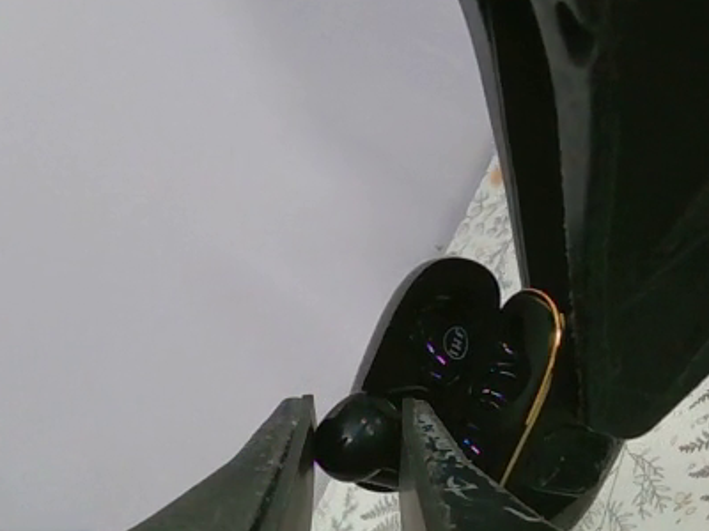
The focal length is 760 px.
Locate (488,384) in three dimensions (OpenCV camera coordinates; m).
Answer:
(0.026, 0.023, 0.145)

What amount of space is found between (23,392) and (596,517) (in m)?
0.43

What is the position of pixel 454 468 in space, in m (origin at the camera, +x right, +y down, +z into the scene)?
(0.014, 0.028, 0.102)

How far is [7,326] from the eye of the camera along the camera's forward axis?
1.890 ft

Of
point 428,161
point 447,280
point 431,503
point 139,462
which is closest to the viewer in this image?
point 431,503

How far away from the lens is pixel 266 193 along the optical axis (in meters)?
0.69

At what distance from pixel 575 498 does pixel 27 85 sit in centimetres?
54.5

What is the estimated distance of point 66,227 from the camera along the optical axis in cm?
59.6

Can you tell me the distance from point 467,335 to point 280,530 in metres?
0.08

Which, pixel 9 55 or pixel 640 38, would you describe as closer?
pixel 640 38

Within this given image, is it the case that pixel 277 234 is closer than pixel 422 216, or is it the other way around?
pixel 277 234

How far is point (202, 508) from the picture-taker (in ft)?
0.28

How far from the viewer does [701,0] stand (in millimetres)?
98

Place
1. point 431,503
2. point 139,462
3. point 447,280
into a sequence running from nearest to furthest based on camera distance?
point 431,503, point 447,280, point 139,462

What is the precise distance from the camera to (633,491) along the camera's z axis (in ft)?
1.63

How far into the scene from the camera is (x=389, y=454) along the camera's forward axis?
0.14 meters

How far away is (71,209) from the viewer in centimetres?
59.7

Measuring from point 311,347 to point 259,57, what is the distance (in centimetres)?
26.5

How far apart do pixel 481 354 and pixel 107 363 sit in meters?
0.52

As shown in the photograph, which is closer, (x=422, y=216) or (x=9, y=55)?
(x=9, y=55)

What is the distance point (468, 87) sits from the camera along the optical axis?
2.631 ft

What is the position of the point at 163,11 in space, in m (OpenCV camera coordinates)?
(-0.152, -0.202, 0.627)

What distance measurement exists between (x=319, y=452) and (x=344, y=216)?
59.5cm
